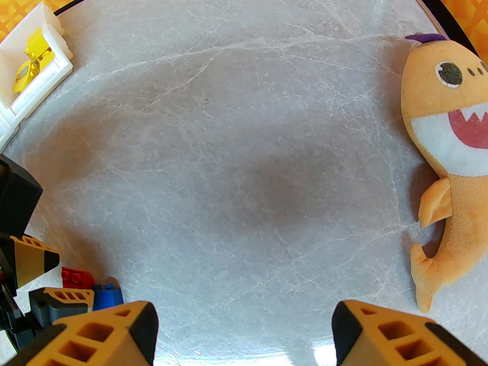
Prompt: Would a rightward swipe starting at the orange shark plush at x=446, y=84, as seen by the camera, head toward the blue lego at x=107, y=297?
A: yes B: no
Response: B

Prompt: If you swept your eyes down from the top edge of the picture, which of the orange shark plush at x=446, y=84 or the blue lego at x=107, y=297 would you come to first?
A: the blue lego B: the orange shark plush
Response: B

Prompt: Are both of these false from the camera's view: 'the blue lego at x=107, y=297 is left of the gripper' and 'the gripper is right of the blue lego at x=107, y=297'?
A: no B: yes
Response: A

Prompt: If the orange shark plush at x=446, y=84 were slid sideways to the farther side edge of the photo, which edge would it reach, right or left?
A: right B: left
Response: B

